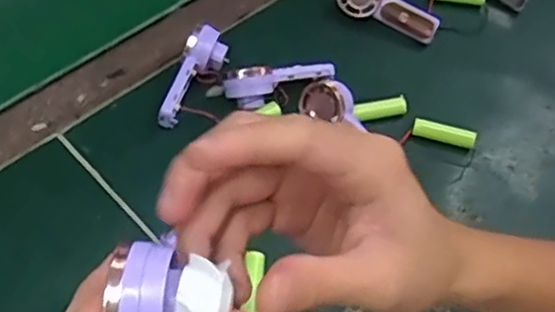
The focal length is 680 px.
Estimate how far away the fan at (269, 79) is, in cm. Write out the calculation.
Edges: (223, 94), (335, 71)
Actual size: about 9.3 cm
Size in pixels = sqrt((335 - 223)^2 + (94 - 71)^2) = 114 px
Distance = focal length * actual size / size in pixels = 680 * 9.3 / 114 = 55.5 cm
